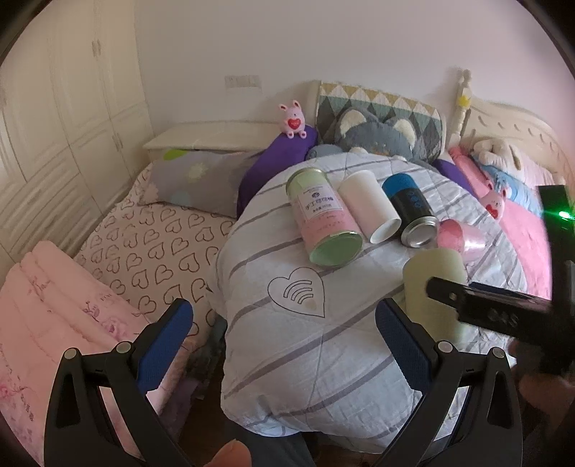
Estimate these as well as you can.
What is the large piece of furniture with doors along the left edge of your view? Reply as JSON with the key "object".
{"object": "wardrobe"}
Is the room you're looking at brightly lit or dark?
The room is brightly lit.
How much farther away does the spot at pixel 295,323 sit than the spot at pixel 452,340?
0.074 m
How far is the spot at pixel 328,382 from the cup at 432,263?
0.156 m
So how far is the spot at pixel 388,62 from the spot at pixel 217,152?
1.059 m
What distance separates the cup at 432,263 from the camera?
0.187 m
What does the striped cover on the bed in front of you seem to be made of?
Soft fabric
